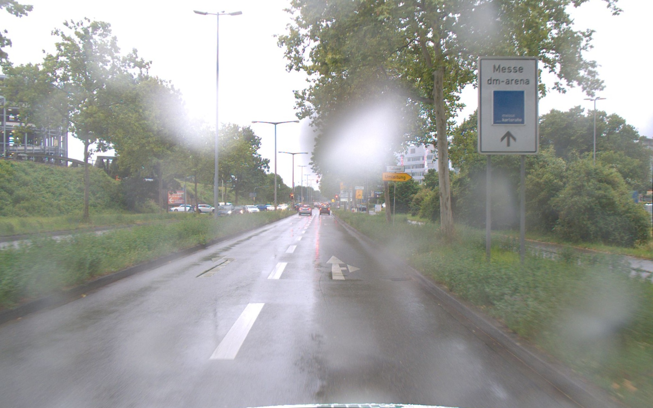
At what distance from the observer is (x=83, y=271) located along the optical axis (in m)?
9.33

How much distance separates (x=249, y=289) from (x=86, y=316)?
2.79 m

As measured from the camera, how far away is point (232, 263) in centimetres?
1374

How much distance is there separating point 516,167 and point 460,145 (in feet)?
74.3

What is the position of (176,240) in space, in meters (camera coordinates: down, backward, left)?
(1.07, -15.47, 4.40)

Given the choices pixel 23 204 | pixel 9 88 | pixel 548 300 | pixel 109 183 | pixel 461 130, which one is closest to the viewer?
pixel 548 300

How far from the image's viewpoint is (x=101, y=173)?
78.1m

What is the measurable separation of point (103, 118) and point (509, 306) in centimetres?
2786

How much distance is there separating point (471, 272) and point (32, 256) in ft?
20.9

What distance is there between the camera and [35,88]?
29385 mm

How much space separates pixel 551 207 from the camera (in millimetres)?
25741

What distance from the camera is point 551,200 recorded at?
22.9m

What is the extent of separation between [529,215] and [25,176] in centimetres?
4832

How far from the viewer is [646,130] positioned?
9.43 metres

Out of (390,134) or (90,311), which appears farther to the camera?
(390,134)

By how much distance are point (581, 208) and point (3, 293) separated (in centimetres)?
2006

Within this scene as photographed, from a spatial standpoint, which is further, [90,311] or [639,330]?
[90,311]

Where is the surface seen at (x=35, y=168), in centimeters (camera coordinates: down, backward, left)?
(-339, -6132, 3304)

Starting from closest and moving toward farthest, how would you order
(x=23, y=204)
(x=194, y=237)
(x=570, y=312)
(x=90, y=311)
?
1. (x=570, y=312)
2. (x=90, y=311)
3. (x=194, y=237)
4. (x=23, y=204)

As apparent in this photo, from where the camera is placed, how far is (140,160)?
147 ft

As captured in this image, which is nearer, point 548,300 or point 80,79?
point 548,300

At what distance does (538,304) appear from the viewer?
578 centimetres

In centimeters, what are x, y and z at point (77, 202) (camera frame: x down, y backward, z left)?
(14, -5959, 2757)
